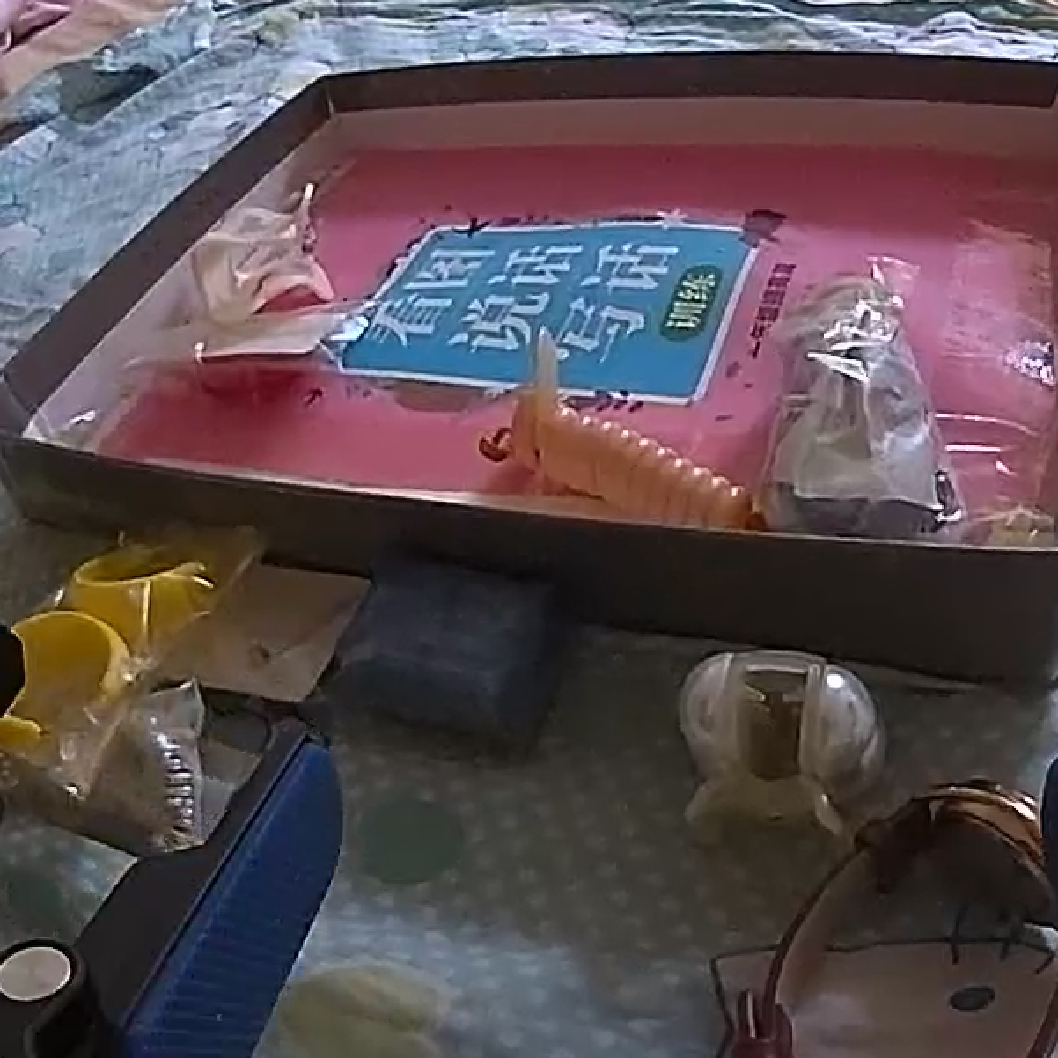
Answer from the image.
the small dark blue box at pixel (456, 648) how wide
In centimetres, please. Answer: Approx. 4.6 cm
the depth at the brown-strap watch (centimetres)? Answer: Approx. 16.7 cm
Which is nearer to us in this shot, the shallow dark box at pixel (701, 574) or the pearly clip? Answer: The pearly clip
